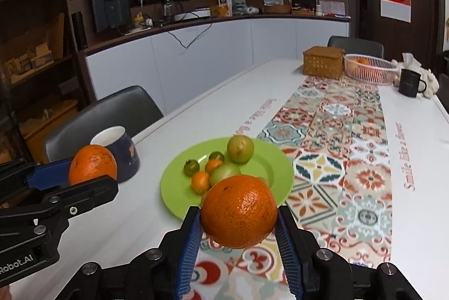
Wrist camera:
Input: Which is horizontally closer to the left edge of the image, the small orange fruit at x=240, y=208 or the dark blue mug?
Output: The dark blue mug.
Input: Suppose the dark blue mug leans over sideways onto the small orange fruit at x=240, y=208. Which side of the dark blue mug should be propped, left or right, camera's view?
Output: Right.
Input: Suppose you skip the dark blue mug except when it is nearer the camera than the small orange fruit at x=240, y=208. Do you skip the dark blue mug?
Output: Yes.
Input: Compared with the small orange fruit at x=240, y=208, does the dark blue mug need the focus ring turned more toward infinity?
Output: Yes.
